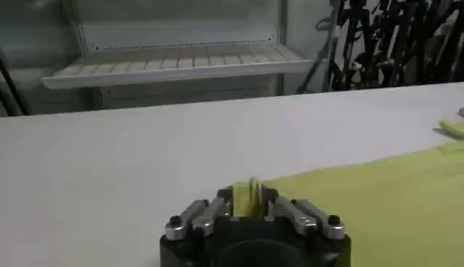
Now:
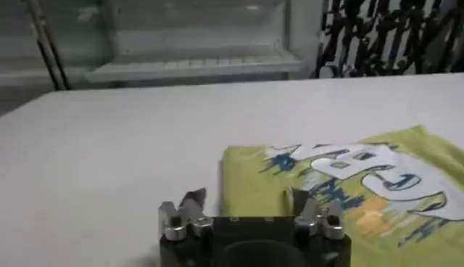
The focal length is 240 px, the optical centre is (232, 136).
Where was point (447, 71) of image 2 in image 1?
[453, 68]
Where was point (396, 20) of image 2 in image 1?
[400, 13]
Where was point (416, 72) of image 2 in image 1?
[417, 69]
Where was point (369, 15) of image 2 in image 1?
[380, 7]
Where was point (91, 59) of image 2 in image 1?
[50, 59]
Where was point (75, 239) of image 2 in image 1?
out of view
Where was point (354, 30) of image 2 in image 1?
[359, 24]
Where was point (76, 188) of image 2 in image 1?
out of view
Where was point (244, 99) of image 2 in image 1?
[278, 127]
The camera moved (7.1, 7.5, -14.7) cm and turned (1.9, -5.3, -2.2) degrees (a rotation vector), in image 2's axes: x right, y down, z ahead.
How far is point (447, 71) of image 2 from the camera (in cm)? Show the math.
Match in image 1: (453, 68)
Lens distortion: small
Corrected for the turn = (453, 68) rotated by (-1.9, 5.3, 2.2) degrees = (498, 80)
Shift in x = 498 - 447 = 51 px
Pixels from centre = 498 - 232 = 266 px
Depth = (focal length * move right - pixels from centre * move ahead) / shift = (240 * 7.1 - 266 * (-14.7)) / 51 = (1704 - (-3910.2)) / 51 = 5614.2 / 51 = 110.1 cm
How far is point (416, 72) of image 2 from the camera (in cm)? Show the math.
Match in image 1: (417, 69)
Lens distortion: small
Corrected for the turn = (417, 69) rotated by (-1.9, 5.3, 2.2) degrees = (456, 81)
Shift in x = 456 - 416 = 40 px
Pixels from centre = 456 - 232 = 224 px
Depth = (focal length * move right - pixels from centre * move ahead) / shift = (240 * 7.1 - 224 * (-14.7)) / 40 = (1704 - (-3292.8)) / 40 = 4996.8 / 40 = 124.9 cm
